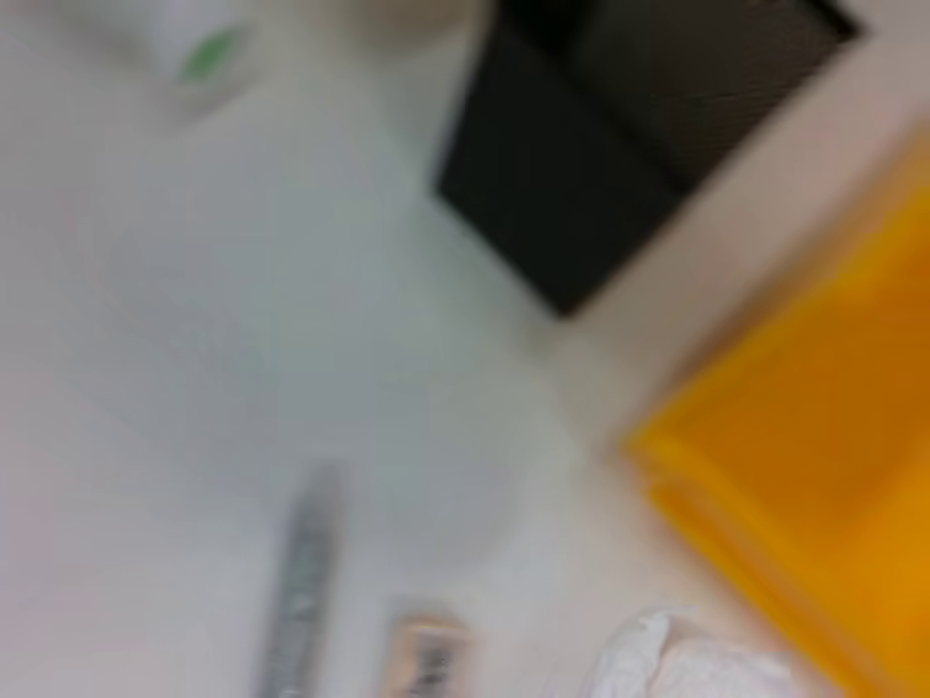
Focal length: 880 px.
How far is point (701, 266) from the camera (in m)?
0.336
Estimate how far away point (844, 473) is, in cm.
32.2
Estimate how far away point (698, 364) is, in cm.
32.5
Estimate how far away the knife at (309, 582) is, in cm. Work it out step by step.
Actual size: about 1.6 cm
Edge pixels: (279, 577), (330, 586)
Size in the image = sqrt((330 - 279)^2 + (586 - 577)^2) = 52 px
Depth = focal length * actual size / size in the image = 880 * 1.6 / 52 = 27.1 cm
